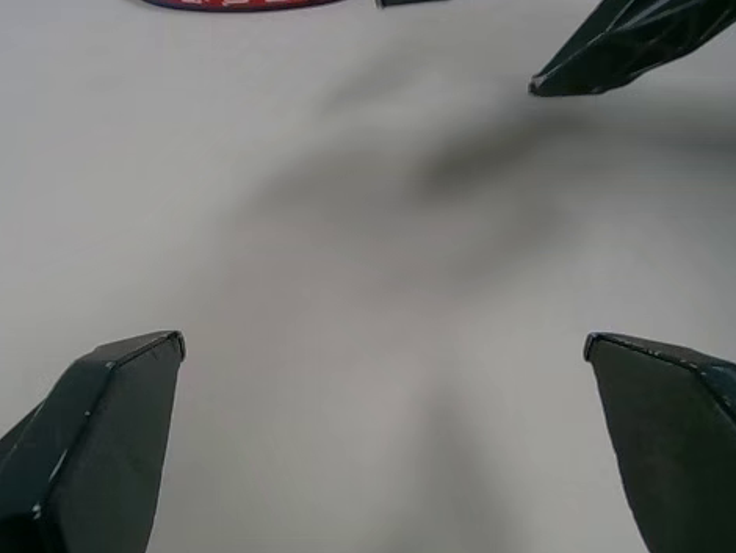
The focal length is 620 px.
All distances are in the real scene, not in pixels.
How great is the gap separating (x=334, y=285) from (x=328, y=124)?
0.095 metres

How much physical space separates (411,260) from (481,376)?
0.158 ft

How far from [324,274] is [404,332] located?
0.108 feet

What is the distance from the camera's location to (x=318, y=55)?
30.6 centimetres

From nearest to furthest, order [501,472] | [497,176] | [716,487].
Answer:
[716,487], [501,472], [497,176]

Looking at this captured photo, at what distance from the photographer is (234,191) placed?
0.222 m

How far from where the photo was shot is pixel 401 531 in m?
0.135

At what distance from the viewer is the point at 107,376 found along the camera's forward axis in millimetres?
73

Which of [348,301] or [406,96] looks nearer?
[348,301]

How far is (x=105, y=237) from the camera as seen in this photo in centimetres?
20.3

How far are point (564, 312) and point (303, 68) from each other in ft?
0.590

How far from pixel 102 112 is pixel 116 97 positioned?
13 millimetres

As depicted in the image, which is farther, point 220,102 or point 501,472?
point 220,102

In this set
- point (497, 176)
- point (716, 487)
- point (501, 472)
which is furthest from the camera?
point (497, 176)

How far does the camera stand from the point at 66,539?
0.058 m

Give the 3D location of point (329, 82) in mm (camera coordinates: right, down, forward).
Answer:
(-18, -89, 285)

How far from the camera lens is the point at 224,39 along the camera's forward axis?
1.050ft

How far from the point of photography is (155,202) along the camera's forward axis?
21.7cm

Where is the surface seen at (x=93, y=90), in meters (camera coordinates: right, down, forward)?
(-0.126, -0.086, 0.279)

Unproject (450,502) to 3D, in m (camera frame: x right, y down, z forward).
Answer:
(0.019, 0.052, 0.141)

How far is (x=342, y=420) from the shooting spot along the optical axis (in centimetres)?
15.4

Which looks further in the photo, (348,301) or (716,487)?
(348,301)

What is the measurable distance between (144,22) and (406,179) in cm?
20.1
